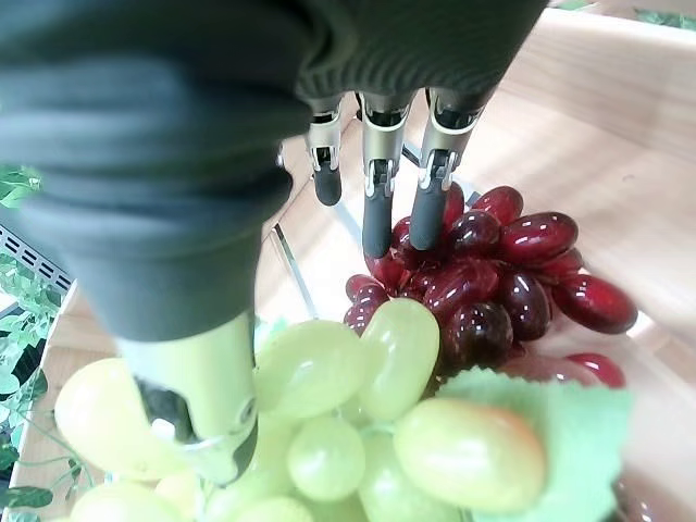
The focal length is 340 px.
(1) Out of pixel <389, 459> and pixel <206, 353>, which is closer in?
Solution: Going with pixel <206, 353>.
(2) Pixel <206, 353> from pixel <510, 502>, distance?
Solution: 0.080 m or so.
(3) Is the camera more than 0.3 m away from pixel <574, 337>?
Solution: no
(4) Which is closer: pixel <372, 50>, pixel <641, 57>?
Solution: Pixel <372, 50> is closest.
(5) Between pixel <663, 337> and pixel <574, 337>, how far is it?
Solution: Looks like 0.033 m.
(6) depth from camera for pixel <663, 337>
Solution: 0.145 m, roughly.
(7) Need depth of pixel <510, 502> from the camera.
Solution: It's about 0.083 m away.
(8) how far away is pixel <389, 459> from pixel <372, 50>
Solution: The distance is about 0.100 m.
